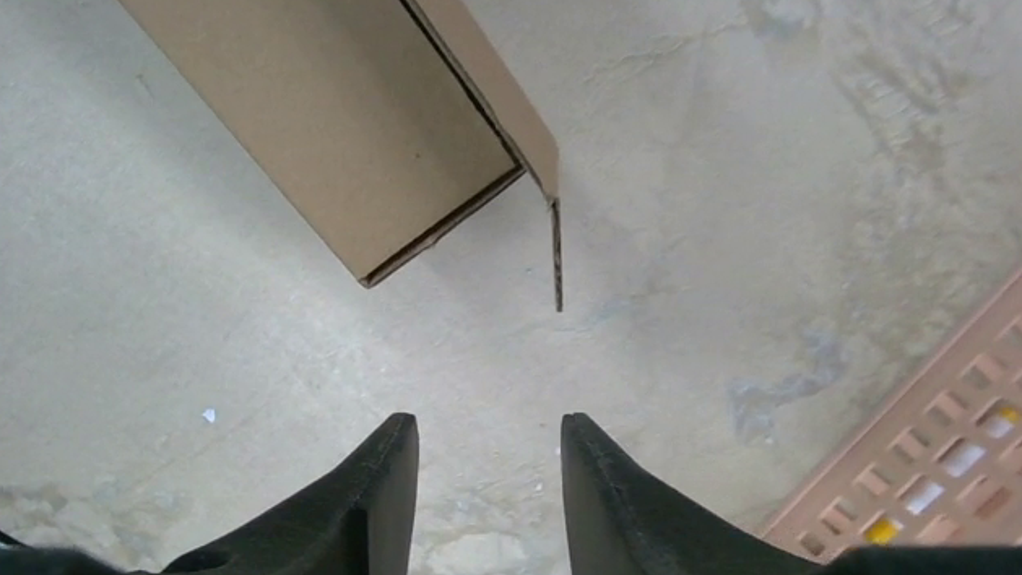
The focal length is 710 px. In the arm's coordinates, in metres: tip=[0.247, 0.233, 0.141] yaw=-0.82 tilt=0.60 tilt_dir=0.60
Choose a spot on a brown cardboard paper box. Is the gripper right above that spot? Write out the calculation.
Brown cardboard paper box: pixel (332, 51)
Going straight down, the gripper lands at: (458, 292)
Offset right in the image ≈ -0.031 m
Offset up in the image ≈ 0.077 m
Image right, in the arm's axes = (cos(yaw), sin(yaw)) = (cos(-0.82), sin(-0.82)) = (0.682, -0.731)
Image up, in the arm's axes = (-sin(yaw), cos(yaw)) = (0.731, 0.682)
Move = offset right * image right + offset up * image up = -0.031 * (0.682, -0.731) + 0.077 * (0.731, 0.682) = (0.035, 0.075) m
Target = tip + move = (0.247, 0.233) + (0.035, 0.075) = (0.282, 0.308) m
Distance to move = sqrt(0.035^2 + 0.075^2) = 0.083 m
Lined up (within 0.02 m)? 0.083 >= 0.02, so no
